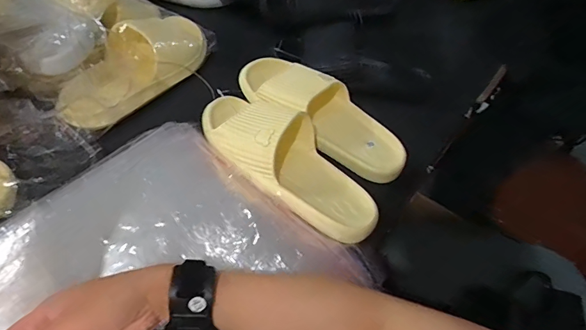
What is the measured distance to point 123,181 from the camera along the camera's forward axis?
0.404 meters

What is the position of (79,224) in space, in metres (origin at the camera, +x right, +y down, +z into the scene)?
(-0.196, 0.055, 0.373)

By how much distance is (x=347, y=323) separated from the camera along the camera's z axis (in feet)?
1.149

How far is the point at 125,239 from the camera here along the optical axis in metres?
0.387

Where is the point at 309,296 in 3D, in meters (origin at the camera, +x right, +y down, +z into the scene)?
(0.015, 0.116, 0.360)

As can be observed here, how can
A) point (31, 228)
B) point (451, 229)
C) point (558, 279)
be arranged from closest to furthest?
1. point (31, 228)
2. point (558, 279)
3. point (451, 229)

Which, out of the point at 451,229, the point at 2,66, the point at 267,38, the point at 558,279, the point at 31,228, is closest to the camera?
the point at 31,228

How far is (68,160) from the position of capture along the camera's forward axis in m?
0.442

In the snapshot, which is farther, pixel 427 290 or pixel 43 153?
pixel 427 290

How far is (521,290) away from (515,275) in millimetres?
34

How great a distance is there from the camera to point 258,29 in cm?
66.9

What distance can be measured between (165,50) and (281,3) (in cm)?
21.0

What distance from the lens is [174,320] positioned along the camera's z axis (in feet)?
1.092

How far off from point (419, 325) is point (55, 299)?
0.962ft

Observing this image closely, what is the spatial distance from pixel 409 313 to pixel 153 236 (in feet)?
0.809

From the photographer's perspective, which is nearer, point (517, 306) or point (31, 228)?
point (31, 228)

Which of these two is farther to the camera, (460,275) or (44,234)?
(460,275)

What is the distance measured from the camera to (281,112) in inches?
20.25

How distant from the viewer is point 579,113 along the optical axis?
0.846 m

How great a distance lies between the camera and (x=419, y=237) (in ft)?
3.086

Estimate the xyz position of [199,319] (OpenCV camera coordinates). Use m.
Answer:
(-0.077, 0.128, 0.338)

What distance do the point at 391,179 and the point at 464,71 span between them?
0.669 m

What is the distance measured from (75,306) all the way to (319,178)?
28.6 cm
